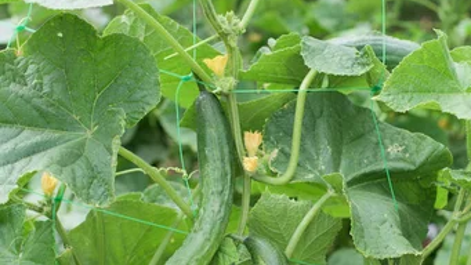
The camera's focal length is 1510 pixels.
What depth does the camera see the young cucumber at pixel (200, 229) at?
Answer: It's about 4.8 ft away.
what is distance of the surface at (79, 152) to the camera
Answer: Estimated at 4.8 ft.
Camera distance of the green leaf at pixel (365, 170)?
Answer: Approximately 5.0 ft.
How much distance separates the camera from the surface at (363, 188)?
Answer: Close to 5.1 ft.
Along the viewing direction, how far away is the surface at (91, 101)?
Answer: About 4.8 ft.
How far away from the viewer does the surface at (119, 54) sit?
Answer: I'd estimate 4.8 ft.
